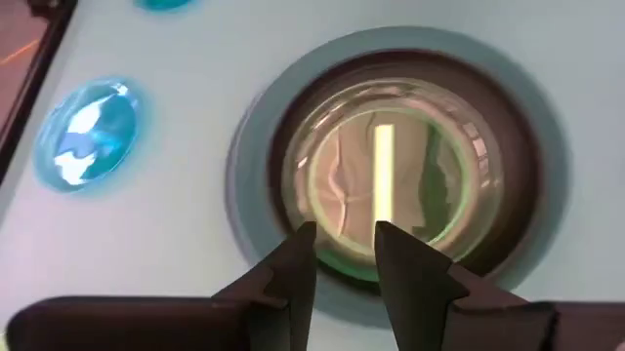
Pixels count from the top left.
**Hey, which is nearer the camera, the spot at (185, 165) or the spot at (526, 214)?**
spot at (526, 214)

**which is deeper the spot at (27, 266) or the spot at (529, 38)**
spot at (27, 266)

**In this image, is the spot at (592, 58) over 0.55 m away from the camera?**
No.

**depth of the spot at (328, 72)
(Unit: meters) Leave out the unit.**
0.250

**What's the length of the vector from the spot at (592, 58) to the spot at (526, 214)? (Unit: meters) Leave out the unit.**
0.167

